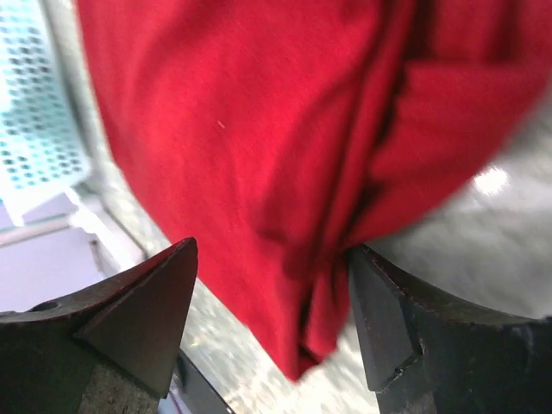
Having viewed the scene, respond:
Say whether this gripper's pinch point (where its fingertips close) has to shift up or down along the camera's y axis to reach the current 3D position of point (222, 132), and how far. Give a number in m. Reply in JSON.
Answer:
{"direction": "up", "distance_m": 0.051}

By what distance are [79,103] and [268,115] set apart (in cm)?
40.1

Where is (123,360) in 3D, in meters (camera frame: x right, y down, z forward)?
(-0.038, 0.037, 0.081)

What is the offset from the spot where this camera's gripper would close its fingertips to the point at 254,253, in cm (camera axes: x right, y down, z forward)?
(-0.9, 0.5, 1.5)

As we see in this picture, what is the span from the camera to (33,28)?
381 mm

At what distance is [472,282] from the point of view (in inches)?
4.49

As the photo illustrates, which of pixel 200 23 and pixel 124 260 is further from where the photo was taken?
pixel 124 260

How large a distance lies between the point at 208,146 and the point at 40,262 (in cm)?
68.5

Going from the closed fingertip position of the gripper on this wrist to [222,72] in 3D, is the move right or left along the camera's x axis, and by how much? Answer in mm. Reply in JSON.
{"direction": "left", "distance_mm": 20}

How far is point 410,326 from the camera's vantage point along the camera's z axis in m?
0.073

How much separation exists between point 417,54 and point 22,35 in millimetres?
455

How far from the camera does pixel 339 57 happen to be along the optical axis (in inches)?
3.88

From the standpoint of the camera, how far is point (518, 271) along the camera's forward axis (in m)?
0.102

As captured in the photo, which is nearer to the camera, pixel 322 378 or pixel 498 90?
pixel 498 90

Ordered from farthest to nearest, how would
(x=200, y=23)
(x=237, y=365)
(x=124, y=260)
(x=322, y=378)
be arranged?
(x=124, y=260) → (x=237, y=365) → (x=322, y=378) → (x=200, y=23)

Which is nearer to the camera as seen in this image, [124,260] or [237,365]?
[237,365]

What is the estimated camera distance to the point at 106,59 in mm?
225

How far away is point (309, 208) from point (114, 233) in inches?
15.87

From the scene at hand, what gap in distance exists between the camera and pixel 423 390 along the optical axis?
6.9 cm

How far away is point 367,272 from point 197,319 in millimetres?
286

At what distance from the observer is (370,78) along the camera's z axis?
0.323ft

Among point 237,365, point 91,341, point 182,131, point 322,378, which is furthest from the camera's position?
point 237,365

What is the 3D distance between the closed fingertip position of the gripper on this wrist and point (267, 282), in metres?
0.023

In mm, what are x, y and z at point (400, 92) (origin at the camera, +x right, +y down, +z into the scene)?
(35, -33, 99)

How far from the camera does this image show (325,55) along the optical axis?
0.102m

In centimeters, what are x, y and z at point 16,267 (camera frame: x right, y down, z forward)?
(-50.9, 11.9, 64.0)

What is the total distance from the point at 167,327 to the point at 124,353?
29mm
